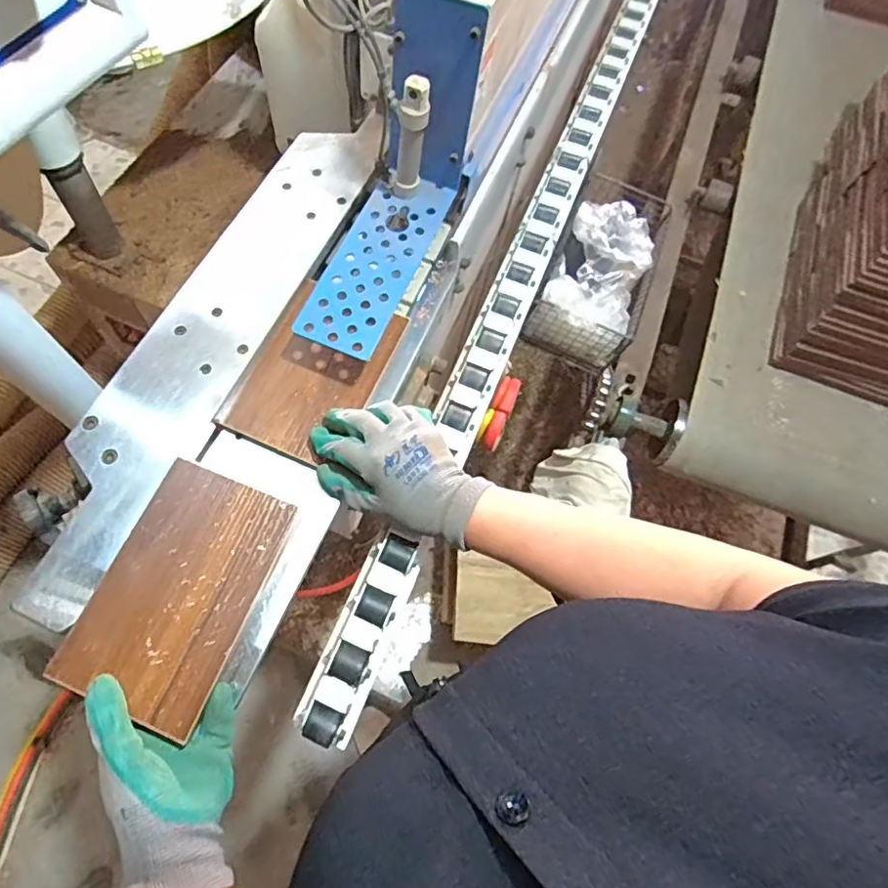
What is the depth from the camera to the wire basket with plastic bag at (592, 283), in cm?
76.0
